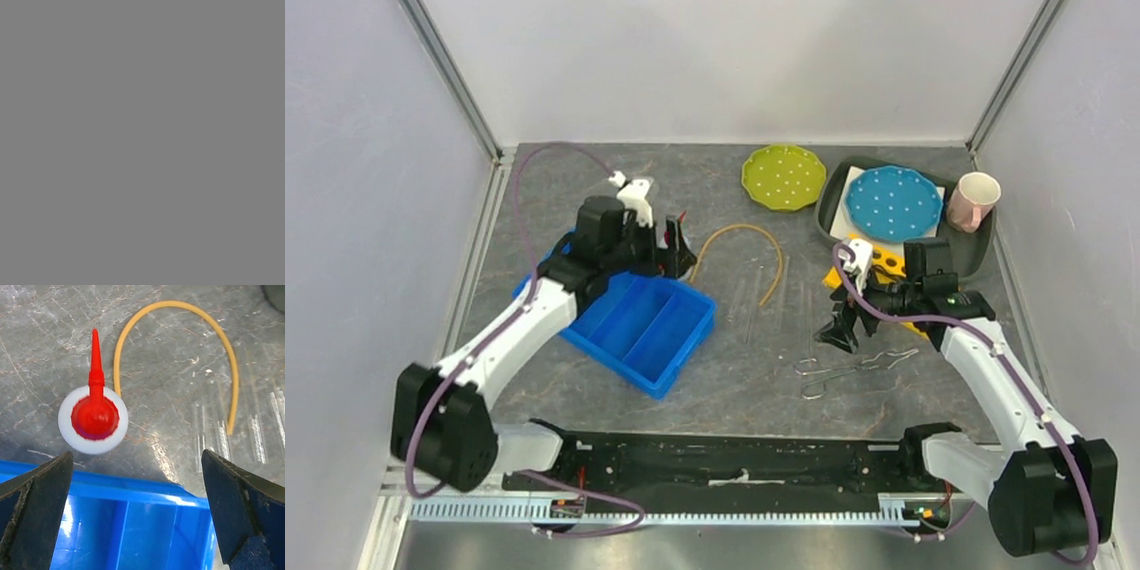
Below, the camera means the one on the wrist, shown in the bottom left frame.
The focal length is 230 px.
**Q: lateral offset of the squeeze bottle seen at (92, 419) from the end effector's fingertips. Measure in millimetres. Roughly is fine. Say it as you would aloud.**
Left: twenty-nine millimetres.

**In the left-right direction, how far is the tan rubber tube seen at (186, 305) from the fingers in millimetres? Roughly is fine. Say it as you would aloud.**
Right: sixty-four millimetres.

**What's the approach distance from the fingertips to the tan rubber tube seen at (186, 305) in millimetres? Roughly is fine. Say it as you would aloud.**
Two hundred forty-five millimetres.

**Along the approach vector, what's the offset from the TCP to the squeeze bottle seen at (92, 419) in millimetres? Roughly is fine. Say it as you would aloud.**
Nineteen millimetres.

